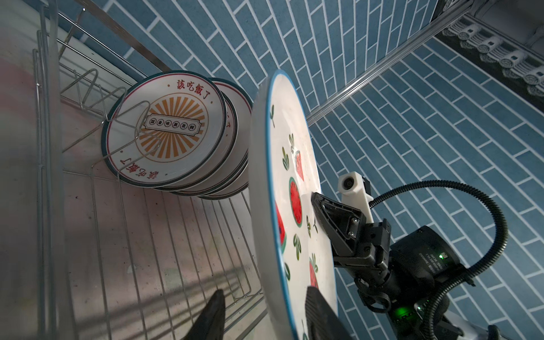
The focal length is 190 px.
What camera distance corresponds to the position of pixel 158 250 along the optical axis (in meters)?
0.278

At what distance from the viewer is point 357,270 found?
221 mm

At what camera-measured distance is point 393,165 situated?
66.9cm

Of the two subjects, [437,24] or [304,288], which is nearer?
[304,288]

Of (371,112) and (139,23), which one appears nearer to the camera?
(139,23)

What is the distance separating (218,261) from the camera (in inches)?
14.54

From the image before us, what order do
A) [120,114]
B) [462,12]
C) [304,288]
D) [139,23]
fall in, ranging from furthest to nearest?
[462,12], [139,23], [120,114], [304,288]

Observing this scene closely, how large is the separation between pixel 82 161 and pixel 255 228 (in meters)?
0.289

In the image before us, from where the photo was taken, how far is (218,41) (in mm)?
465

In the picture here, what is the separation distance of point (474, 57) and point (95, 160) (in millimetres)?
1050

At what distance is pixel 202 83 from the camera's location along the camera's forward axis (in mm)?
293

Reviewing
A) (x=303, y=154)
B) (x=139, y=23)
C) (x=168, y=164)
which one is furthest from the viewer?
(x=139, y=23)

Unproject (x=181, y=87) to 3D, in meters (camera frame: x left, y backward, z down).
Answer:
(0.132, -0.301, -0.145)

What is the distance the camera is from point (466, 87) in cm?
61.8

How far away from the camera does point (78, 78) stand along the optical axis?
303mm

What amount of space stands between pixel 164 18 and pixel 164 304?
1.622ft

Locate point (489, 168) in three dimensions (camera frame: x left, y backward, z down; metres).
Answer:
(-0.657, -0.558, -0.049)

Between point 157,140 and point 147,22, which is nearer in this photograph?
point 157,140

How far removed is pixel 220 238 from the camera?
41.4 centimetres

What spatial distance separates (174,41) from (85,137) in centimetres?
29.6

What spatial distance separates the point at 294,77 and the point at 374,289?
2.028 feet

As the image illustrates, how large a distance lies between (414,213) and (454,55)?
20.63 inches

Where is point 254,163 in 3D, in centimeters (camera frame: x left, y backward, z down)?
(0.5, -9.0, -1.0)
